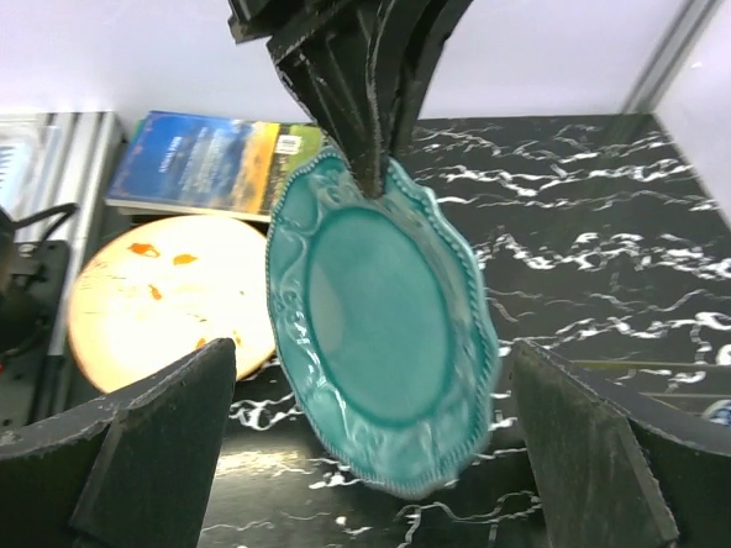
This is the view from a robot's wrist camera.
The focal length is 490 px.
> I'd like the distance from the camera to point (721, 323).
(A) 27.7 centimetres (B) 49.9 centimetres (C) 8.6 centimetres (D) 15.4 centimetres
B
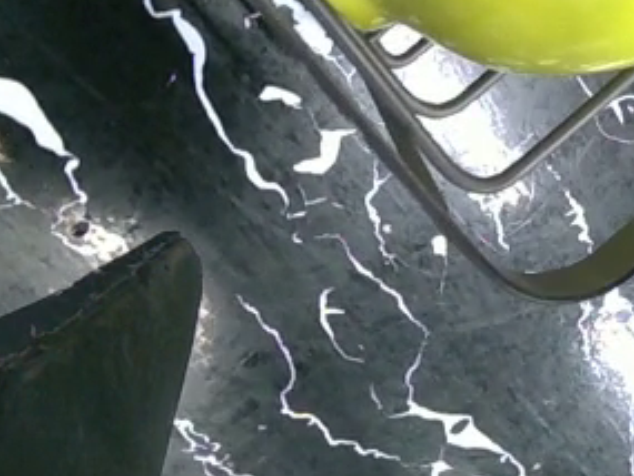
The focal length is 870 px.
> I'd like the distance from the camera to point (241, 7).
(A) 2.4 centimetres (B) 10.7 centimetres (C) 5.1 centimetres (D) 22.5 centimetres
D
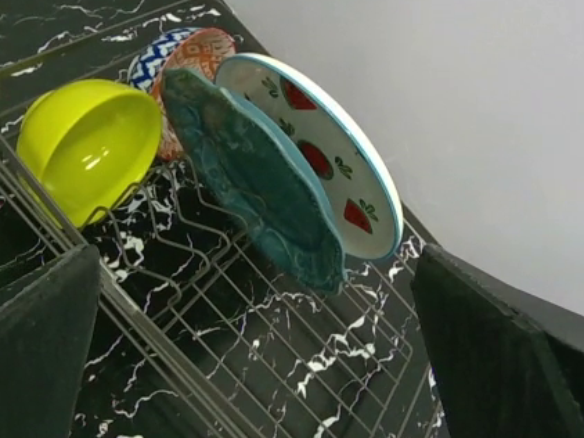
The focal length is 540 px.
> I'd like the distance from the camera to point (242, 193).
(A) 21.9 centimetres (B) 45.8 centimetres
B
